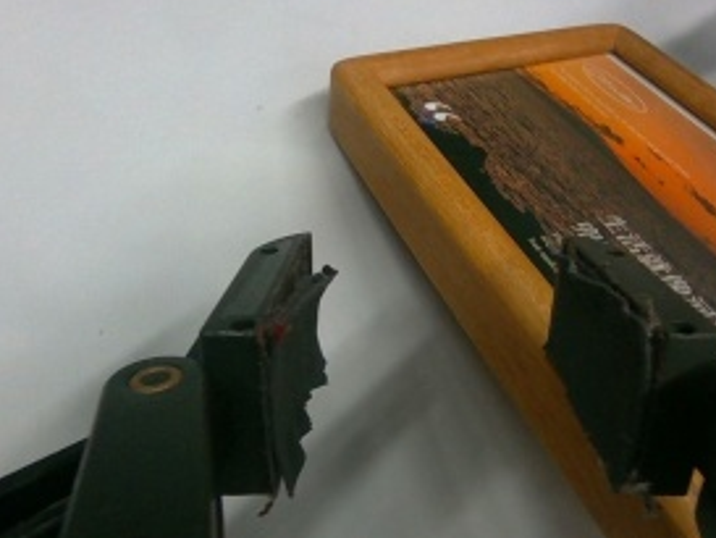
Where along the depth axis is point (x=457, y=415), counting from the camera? 0.146 metres
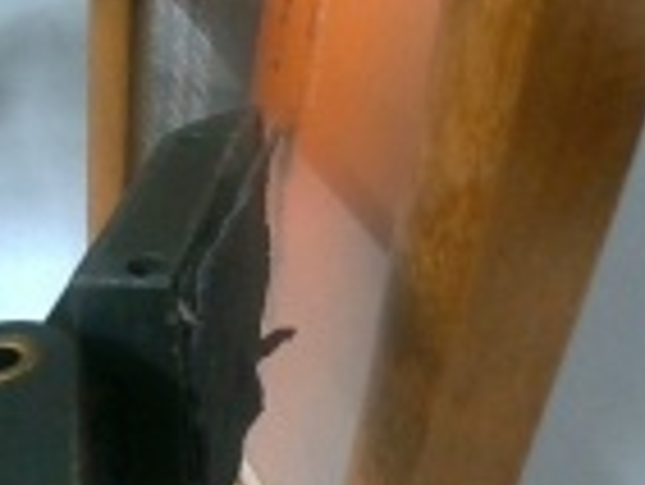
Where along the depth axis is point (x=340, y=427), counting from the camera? 0.119 metres
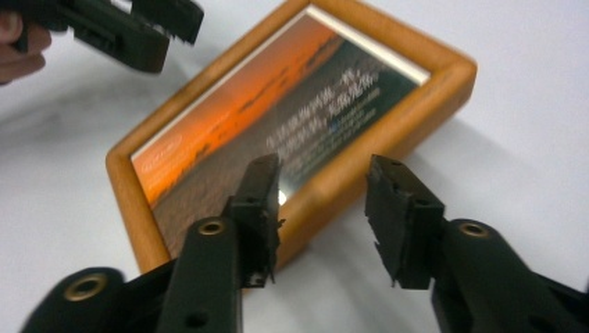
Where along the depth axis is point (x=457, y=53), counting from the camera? 0.129 metres
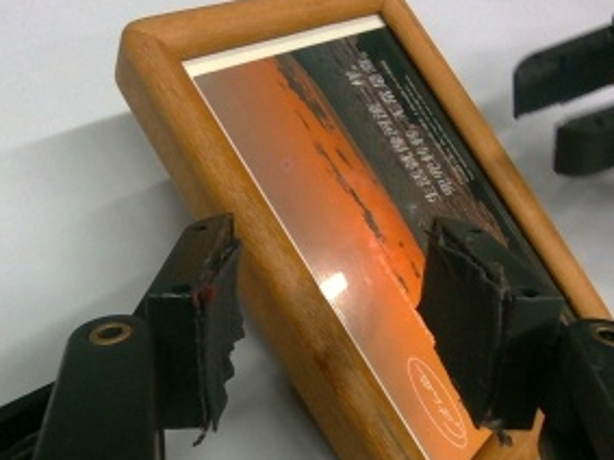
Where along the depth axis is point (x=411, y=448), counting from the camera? 0.125 metres
